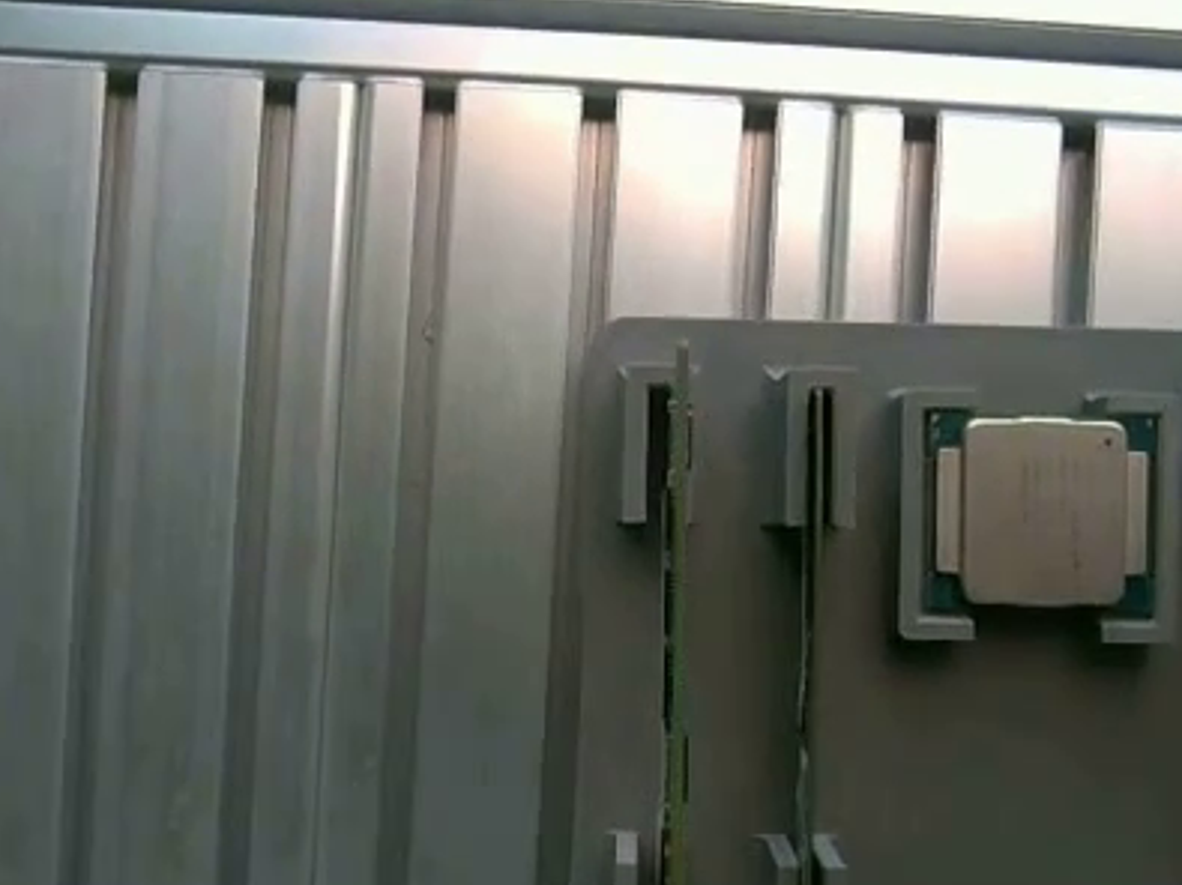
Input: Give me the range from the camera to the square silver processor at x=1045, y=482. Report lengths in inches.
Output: ~10.6in
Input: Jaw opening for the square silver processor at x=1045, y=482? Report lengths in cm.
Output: ~3.9cm
